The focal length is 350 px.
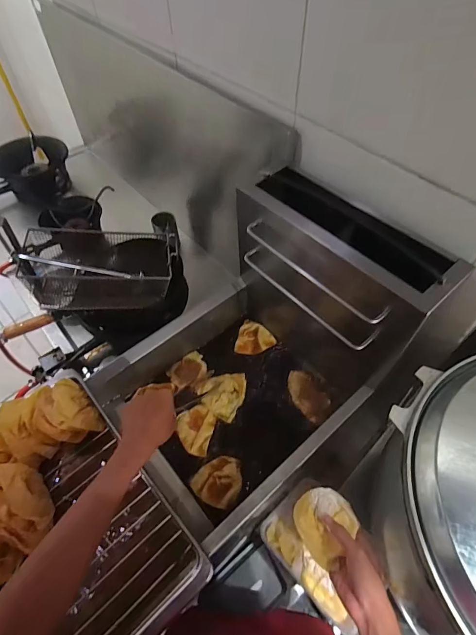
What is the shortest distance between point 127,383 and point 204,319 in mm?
249

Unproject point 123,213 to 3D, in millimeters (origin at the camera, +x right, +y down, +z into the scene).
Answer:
(-554, -500, 1708)

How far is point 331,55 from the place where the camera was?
0.558 metres

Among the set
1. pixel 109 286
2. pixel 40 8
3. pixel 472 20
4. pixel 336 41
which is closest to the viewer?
pixel 472 20

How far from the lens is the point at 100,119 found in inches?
58.41

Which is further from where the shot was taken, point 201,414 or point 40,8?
point 40,8

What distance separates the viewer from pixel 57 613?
37.2 centimetres

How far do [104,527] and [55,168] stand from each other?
4.677ft

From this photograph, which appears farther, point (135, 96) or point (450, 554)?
point (135, 96)

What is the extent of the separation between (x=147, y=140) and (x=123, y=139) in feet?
0.344

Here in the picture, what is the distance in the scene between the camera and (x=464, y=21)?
16.34 inches

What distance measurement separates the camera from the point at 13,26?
66.77 inches

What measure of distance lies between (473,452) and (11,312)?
188.8 cm

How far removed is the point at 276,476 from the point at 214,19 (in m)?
0.993

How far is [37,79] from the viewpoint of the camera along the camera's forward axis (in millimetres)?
1900

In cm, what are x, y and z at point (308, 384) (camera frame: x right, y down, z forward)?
(16.3, 15.5, 81.5)

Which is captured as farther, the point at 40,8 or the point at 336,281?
the point at 40,8

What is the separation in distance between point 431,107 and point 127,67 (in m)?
1.306

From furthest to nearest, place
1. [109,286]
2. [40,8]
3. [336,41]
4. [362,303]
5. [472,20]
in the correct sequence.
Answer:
[40,8], [109,286], [362,303], [336,41], [472,20]

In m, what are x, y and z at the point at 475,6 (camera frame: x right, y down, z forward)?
(0.268, -0.351, 0.400)

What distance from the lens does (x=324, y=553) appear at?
19.41 inches

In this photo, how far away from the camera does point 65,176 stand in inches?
56.99

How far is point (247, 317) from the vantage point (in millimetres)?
922
